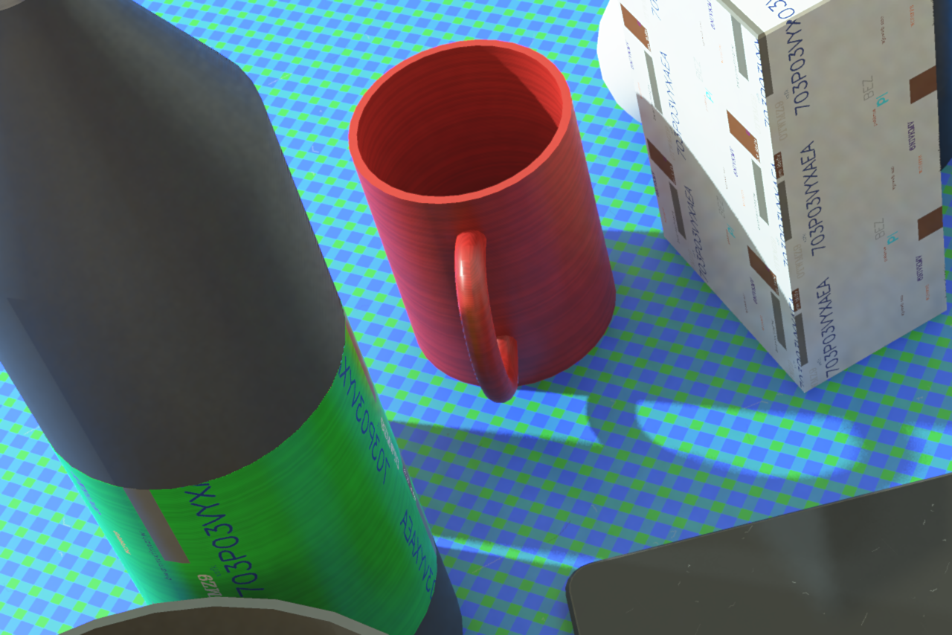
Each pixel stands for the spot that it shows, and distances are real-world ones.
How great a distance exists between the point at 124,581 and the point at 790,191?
0.267 m

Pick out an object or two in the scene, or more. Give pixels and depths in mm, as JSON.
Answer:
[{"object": "mug", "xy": [492, 233], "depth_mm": 674}]

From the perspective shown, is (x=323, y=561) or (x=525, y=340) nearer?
(x=323, y=561)

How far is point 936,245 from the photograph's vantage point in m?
0.689

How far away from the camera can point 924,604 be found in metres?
0.637

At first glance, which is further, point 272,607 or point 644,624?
point 644,624

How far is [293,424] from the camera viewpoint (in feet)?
1.765

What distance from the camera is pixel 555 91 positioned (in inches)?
27.46

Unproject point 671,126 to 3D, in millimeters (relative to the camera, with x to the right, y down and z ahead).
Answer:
(66, -64, 691)

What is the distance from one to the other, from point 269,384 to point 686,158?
22.2 cm

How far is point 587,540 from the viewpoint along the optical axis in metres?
0.687

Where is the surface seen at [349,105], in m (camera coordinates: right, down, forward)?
(-0.052, -0.087, 0.846)

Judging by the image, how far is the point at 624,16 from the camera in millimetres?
679

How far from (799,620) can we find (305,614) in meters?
0.173

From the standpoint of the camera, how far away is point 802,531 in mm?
663

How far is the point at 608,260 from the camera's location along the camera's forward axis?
2.429ft

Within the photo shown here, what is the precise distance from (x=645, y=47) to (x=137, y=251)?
25.1 centimetres
